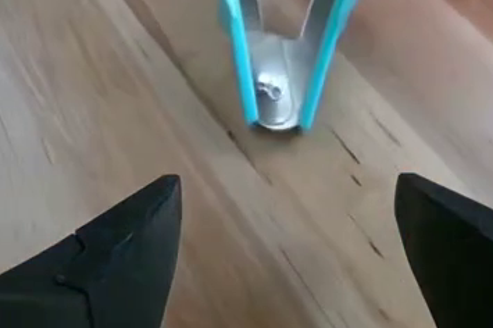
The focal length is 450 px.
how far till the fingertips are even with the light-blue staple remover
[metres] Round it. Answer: 0.03
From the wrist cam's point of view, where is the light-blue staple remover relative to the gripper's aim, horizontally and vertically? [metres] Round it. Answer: 0.00 to the left, 0.02 up
